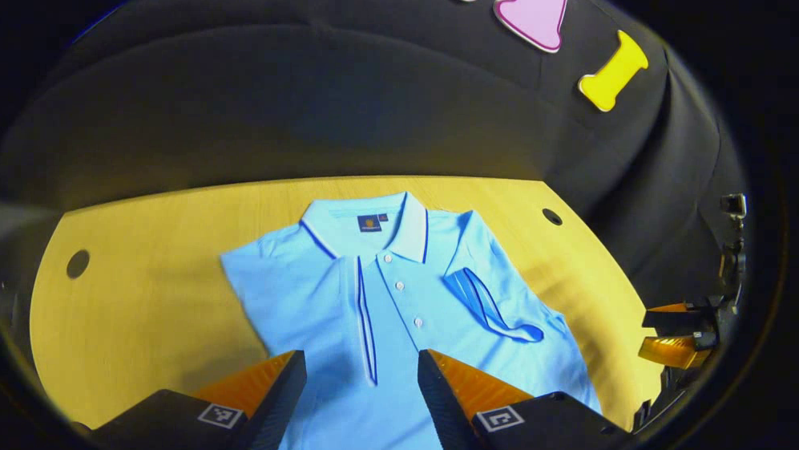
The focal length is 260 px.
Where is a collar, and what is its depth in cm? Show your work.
Pixel: (408, 245)
Edge pixels: (301, 221), (427, 228)
Size in the image = √((427 - 301)² + (228 - 221)²) = 126 px
Physical size ≈ 16.4 cm
Depth = focal length · physical size / size in the image = 260 · 16.4 / 126 = 33.8 cm
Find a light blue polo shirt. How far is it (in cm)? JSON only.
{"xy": [386, 281], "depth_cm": 27.0}
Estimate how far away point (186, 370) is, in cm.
15.7
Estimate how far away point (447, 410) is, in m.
0.082
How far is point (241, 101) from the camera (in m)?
0.199
